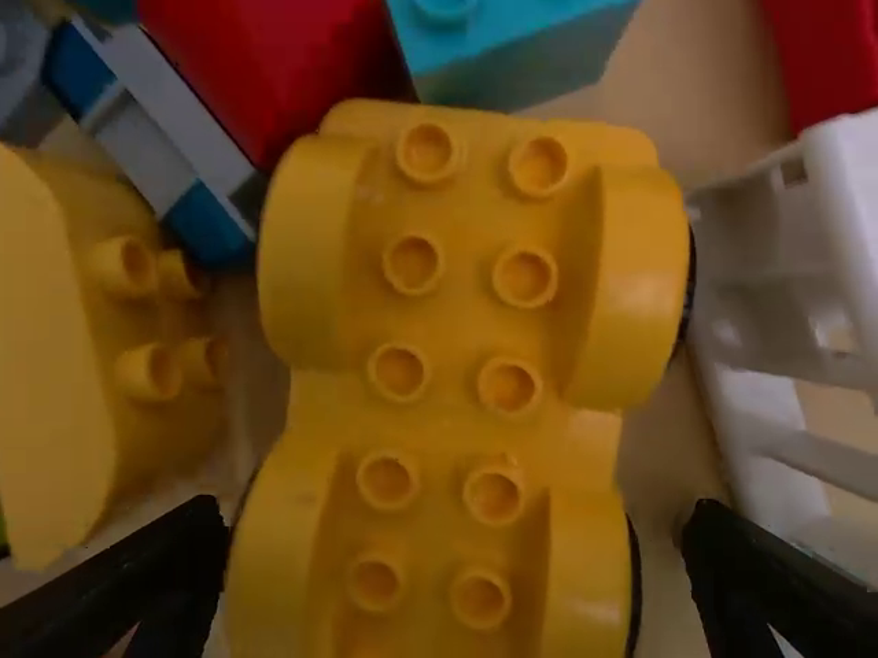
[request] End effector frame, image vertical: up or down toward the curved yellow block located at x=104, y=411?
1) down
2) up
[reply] 2) up
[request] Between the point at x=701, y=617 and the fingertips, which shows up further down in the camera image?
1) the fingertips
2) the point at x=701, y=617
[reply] 2) the point at x=701, y=617
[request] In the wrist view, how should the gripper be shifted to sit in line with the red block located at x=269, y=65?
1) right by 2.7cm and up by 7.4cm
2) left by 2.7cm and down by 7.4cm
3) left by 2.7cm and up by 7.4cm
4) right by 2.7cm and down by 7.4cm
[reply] 3) left by 2.7cm and up by 7.4cm
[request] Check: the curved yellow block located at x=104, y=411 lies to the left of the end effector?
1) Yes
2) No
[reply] 1) Yes
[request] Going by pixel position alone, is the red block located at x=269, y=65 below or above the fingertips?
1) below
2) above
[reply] 2) above
